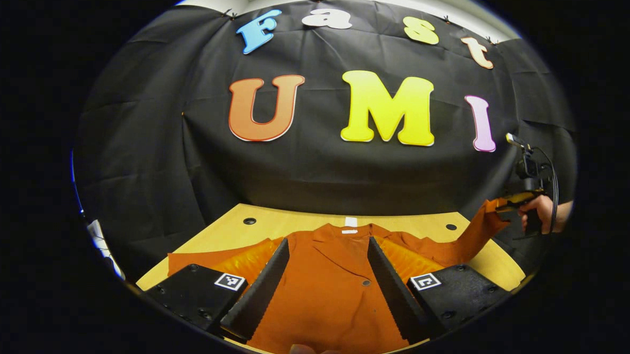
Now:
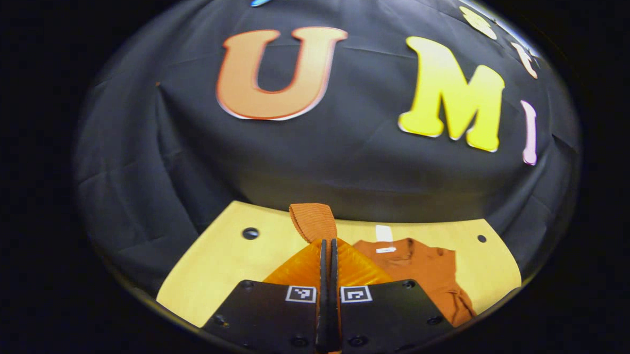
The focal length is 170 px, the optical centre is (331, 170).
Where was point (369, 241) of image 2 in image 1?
[336, 225]
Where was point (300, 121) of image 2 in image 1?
[279, 141]
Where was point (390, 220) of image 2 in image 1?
[358, 213]
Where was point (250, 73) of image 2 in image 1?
[248, 111]
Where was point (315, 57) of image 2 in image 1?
[286, 98]
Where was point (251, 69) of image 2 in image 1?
[249, 109]
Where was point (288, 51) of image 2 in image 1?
[270, 94]
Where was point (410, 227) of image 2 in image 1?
[376, 218]
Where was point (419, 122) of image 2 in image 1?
[354, 133]
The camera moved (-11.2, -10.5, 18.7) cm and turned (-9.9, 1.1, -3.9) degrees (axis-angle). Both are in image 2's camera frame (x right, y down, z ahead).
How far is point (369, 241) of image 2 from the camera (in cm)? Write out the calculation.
Same point in image 1: (336, 225)
Lens distortion: too large to triangulate
Depth by eye: about 44.0 cm
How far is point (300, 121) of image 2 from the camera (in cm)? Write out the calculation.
Same point in image 1: (279, 141)
Lens distortion: too large to triangulate
Depth by eye: about 34.5 cm
